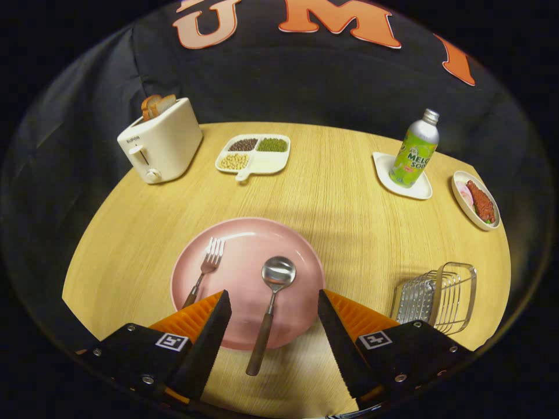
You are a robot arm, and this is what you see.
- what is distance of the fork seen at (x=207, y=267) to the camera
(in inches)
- 9.6 in
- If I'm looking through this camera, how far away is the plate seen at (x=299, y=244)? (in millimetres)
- 258 mm
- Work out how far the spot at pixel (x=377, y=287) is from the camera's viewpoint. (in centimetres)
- 22.5 cm
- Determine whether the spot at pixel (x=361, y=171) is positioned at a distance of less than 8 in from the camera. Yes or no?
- no
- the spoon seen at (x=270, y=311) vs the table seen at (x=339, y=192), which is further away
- the table
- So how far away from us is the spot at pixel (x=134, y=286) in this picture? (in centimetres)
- 23.1 cm
